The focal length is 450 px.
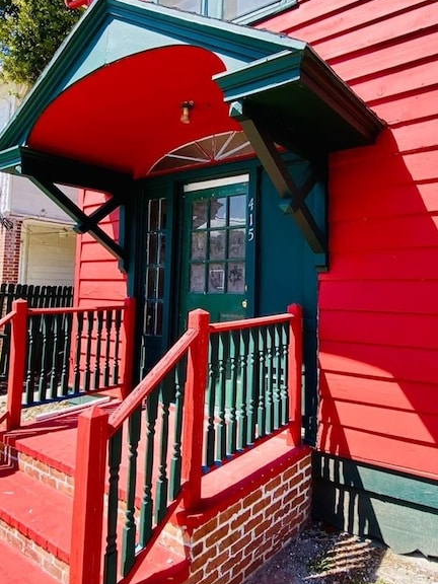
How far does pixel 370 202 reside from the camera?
10.0 feet

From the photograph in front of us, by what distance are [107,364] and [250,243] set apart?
6.24 ft

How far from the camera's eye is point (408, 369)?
2.88m

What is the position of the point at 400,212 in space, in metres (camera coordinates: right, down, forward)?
(1.24, -0.54, 2.91)

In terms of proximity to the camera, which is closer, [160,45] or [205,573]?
[205,573]

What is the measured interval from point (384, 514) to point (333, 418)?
0.68 metres

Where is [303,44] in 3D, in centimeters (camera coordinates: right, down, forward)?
(44, -130, 221)

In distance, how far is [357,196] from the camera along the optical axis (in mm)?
3124

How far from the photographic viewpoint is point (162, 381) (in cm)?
225

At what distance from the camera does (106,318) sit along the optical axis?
4642mm

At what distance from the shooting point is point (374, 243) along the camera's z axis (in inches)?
120

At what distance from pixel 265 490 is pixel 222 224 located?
2388 mm

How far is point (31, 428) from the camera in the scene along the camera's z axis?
3826 millimetres

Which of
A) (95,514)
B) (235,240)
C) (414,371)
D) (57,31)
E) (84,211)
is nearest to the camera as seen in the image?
(95,514)

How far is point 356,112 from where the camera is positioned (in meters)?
2.77

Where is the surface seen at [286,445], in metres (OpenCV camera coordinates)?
(0.50, 1.10, 3.31)

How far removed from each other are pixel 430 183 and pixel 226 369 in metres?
1.79

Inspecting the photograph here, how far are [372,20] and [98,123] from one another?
2.40 metres

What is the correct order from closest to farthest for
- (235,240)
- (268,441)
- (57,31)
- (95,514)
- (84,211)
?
1. (95,514)
2. (268,441)
3. (235,240)
4. (84,211)
5. (57,31)

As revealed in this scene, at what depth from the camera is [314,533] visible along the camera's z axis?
3200mm

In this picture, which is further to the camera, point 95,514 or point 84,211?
point 84,211

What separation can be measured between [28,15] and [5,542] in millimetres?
10296

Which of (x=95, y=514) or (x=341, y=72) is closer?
(x=95, y=514)
